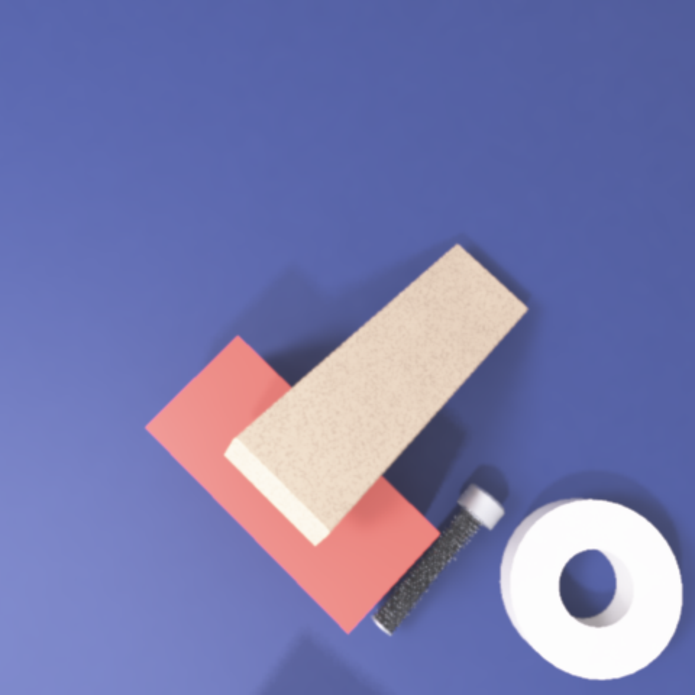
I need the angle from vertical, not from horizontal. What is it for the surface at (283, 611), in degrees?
90
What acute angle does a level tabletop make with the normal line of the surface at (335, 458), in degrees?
59
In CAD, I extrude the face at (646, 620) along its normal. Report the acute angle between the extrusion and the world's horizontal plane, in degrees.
90
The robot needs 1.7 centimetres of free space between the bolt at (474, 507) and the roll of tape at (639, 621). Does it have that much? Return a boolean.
False
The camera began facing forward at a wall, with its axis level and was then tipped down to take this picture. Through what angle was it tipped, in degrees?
80
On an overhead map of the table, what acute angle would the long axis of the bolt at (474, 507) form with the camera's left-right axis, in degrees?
49
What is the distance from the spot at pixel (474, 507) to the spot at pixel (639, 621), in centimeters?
8.1
